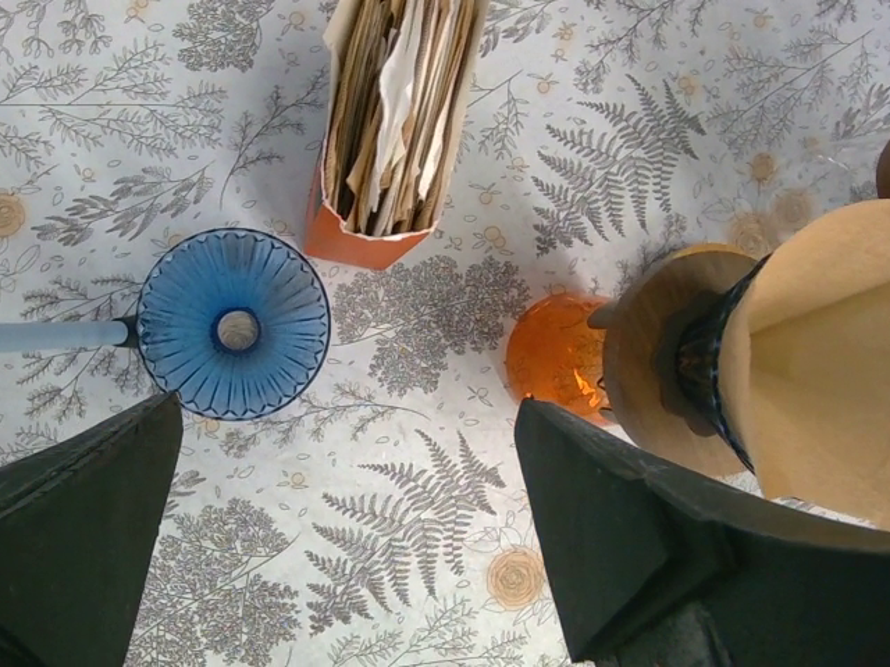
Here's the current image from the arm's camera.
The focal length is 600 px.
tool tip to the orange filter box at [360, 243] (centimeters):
15.4
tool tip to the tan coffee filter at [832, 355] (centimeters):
21.0
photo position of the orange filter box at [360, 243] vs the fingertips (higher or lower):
higher
